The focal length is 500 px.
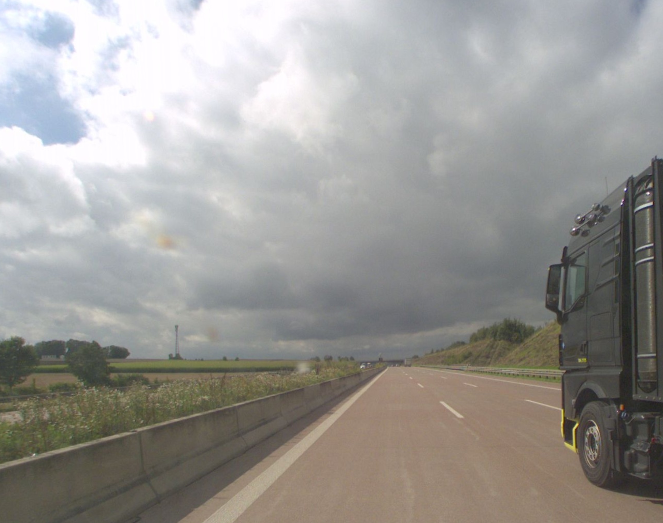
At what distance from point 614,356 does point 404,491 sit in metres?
2.87

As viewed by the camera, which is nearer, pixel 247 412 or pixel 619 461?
pixel 619 461

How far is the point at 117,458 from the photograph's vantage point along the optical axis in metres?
5.19

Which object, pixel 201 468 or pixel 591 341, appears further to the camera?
pixel 201 468

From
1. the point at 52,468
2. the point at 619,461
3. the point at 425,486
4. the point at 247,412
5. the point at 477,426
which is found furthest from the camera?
the point at 477,426

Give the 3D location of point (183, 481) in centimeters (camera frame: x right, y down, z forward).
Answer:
(-187, 275, 618)

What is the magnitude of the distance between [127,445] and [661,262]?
572 centimetres

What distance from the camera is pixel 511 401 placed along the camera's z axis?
18.4 meters

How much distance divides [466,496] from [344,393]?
795 inches

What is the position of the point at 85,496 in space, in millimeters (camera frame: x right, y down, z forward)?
(-2270, 2157, 4604)

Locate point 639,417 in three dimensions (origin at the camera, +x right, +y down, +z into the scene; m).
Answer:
(3.12, 1.52, 4.59)

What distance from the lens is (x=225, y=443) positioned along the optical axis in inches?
323

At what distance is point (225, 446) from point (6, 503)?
14.9ft

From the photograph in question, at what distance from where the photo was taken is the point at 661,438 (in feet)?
13.0

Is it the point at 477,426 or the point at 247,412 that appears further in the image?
the point at 477,426

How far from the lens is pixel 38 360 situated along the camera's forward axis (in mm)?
67552

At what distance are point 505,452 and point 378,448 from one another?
7.34 feet

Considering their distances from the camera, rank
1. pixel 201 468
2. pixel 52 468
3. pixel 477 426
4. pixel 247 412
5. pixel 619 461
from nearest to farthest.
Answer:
pixel 52 468
pixel 619 461
pixel 201 468
pixel 247 412
pixel 477 426

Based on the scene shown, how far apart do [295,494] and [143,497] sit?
164 cm

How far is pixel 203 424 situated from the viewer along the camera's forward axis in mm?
7544

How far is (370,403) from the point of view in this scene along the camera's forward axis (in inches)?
730

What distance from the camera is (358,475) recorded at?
6515mm

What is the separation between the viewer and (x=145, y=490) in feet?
17.8
